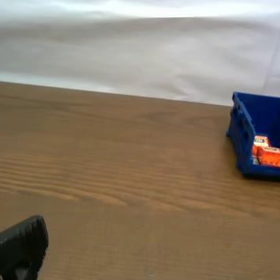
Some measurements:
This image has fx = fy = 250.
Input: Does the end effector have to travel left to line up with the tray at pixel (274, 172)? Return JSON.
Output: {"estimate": false}
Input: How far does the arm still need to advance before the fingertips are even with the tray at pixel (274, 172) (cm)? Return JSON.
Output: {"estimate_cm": 24.7}
